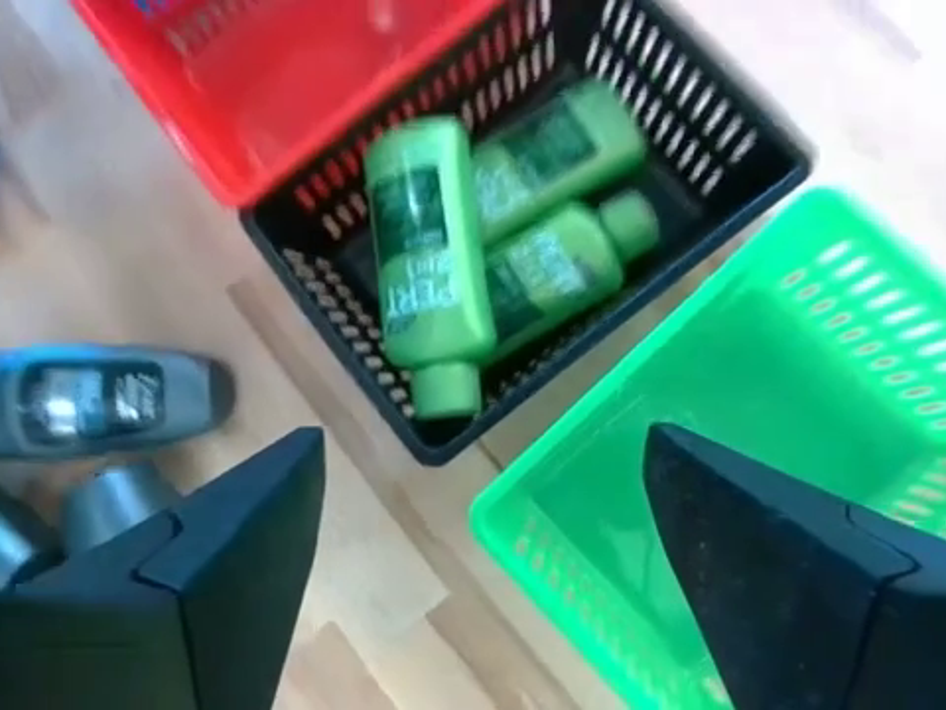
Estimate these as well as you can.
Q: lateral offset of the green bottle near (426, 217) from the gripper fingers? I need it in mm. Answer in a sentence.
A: Relative to the jaws, the side-to-side position of the green bottle near (426, 217) is 14 mm to the left.
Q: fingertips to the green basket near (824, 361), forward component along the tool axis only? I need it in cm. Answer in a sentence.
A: The approach depth from the fingertips to the green basket near (824, 361) is about 12.5 cm.
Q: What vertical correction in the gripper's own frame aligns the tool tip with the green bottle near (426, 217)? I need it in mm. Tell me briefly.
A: Go 23 mm up.
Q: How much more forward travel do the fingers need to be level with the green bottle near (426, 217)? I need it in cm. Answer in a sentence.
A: Counting only the direction the gripper points, the green bottle near (426, 217) is ahead of the jaw tips by 11.4 cm.
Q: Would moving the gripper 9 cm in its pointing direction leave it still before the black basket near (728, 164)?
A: Yes
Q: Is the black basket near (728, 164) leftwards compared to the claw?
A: No
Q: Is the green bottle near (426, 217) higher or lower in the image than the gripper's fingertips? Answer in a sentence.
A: The green bottle near (426, 217) is higher in the image.
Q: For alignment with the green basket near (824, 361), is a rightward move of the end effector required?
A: Yes
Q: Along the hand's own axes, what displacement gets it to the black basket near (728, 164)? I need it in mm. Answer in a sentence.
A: Move 91 mm to the right, 39 mm up and 136 mm forward.
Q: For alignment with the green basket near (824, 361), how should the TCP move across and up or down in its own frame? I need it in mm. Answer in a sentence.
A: Move the gripper 133 mm to the right and 31 mm down.
